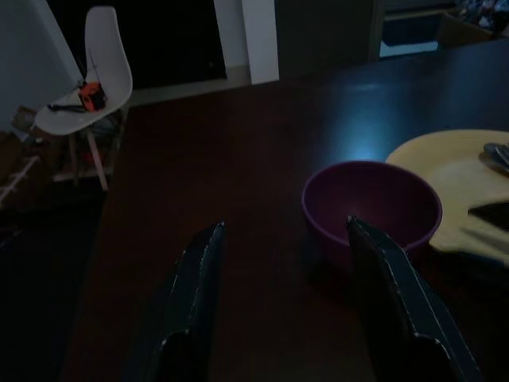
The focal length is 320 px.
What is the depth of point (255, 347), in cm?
22.1
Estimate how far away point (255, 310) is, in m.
0.241
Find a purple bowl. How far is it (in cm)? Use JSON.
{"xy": [371, 194], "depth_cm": 28.1}
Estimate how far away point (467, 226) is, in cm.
26.9
